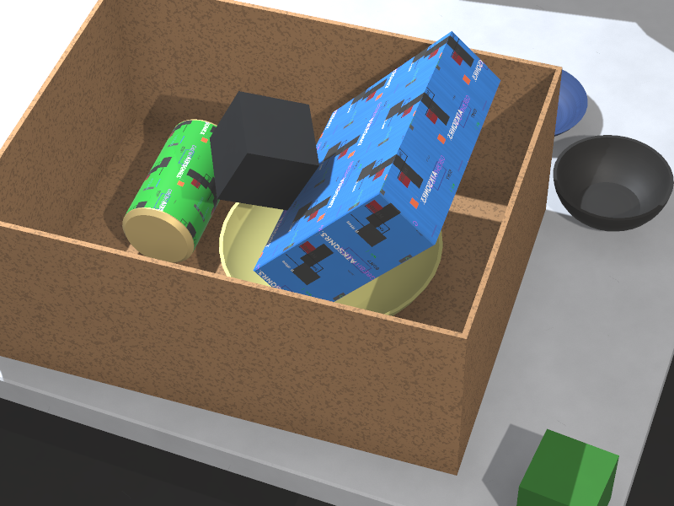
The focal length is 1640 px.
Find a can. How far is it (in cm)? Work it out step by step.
Position in the image: (175, 196)
Edge pixels: (149, 172), (214, 209)
Apparent span = sqrt((214 - 149)^2 + (209 - 172)^2) = 75 px
True span: about 6.5 cm
Distance from the camera = focal length * true span / apparent span = 1640 * 6.5 / 75 = 142.1 cm
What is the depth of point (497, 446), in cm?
130.5
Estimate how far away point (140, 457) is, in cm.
241.8
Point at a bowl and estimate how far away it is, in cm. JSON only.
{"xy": [612, 182], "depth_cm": 149.1}
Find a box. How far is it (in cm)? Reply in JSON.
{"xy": [382, 174], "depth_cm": 121.5}
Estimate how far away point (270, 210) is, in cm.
144.0
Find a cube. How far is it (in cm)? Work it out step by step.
Position in the image: (264, 151)
Edge pixels: (255, 205), (273, 98)
Apparent span = sqrt((273 - 255)^2 + (205 - 98)^2) = 109 px
True span: about 8.7 cm
Distance from the camera = focal length * true span / apparent span = 1640 * 8.7 / 109 = 130.9 cm
